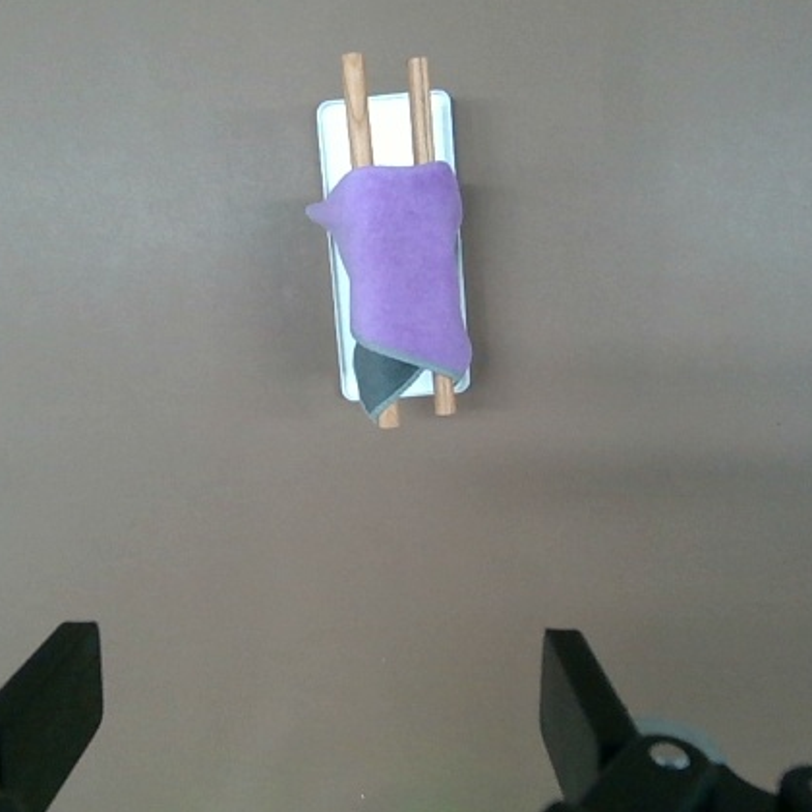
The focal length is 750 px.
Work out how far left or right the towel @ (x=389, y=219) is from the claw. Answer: 0.021 meters right.
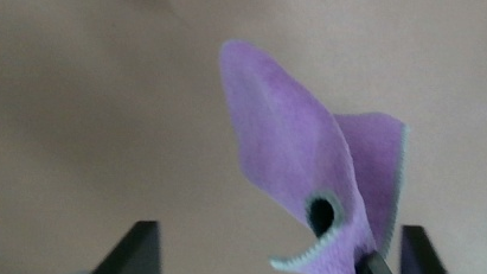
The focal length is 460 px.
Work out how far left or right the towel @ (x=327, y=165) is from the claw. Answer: 0.018 meters right.
